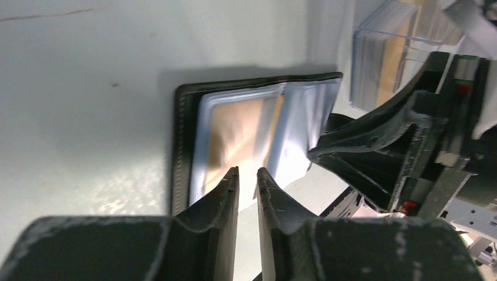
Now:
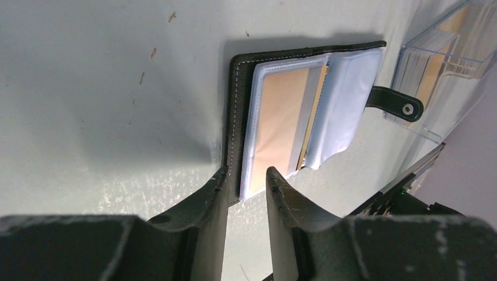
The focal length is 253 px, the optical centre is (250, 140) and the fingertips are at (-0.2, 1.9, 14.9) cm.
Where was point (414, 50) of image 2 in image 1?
[369, 33]
